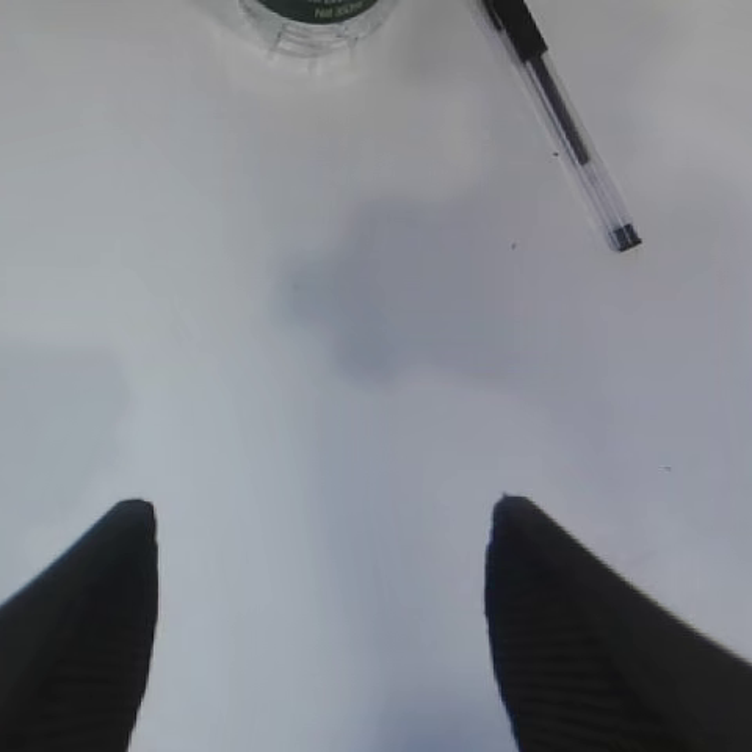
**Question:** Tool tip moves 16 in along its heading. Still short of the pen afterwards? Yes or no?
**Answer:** No.

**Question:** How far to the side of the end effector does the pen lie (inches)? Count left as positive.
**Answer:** -4.1

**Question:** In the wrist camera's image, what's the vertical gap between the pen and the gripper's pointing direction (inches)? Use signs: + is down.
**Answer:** -1.3

